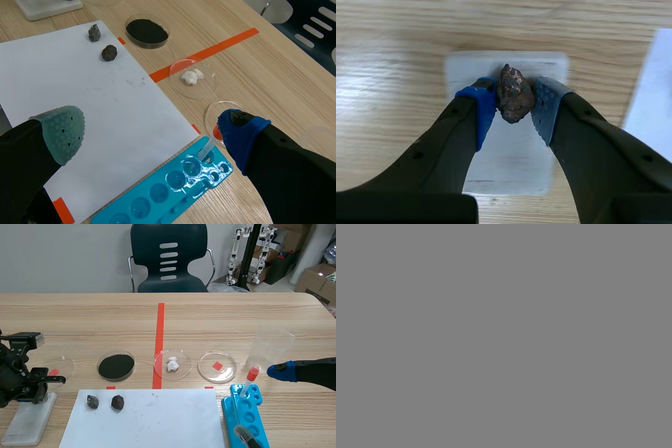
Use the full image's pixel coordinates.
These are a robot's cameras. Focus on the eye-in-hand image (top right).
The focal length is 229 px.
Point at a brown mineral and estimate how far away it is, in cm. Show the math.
Pixel: (515, 95)
Opposite edges: (497, 99), (529, 84)
Span in the image = sqrt((529 - 497)**2 + (99 - 84)**2) = 35 px
Actual span ~ 2.0 cm
Distance from the camera = focal length * actual span / span in the image = 229 * 2.0 / 35 = 13.1 cm
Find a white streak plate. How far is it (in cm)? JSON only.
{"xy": [469, 70], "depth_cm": 11.2}
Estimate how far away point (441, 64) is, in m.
0.12
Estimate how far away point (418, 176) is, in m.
0.07
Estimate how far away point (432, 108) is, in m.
0.14
